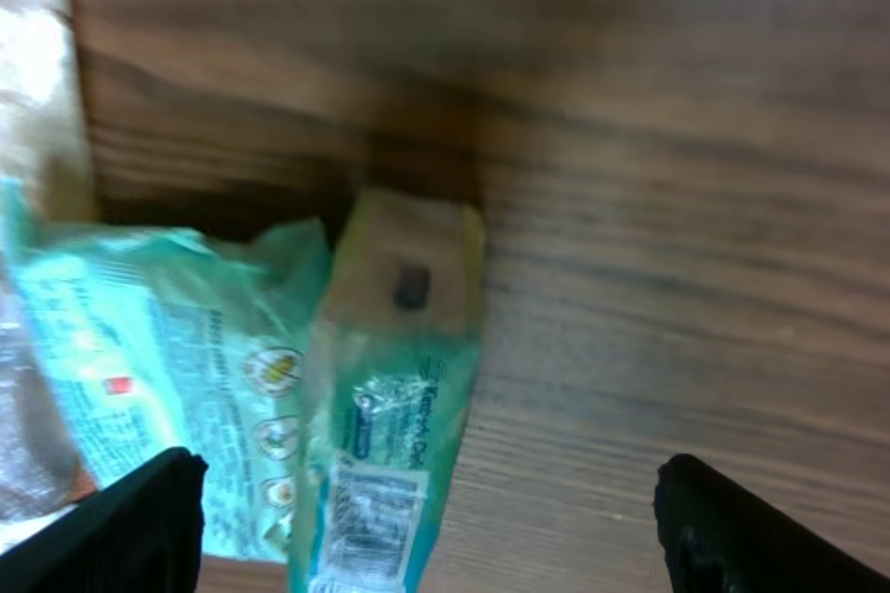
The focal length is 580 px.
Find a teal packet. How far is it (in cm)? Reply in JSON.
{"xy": [170, 309], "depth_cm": 11.5}
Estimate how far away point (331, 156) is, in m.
0.125
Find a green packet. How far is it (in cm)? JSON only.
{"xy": [397, 334], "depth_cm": 8.3}
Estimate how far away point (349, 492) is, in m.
0.100
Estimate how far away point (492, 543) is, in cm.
17.7
